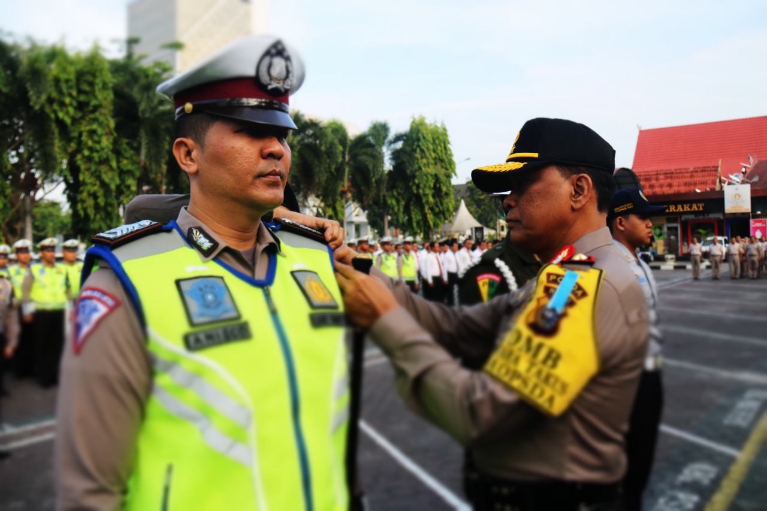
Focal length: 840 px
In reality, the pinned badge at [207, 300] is 0.09 m wide.
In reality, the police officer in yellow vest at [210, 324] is 0.44 m wide.
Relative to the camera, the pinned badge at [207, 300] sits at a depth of 1.38 m.
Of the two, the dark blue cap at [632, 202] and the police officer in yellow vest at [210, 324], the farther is the dark blue cap.
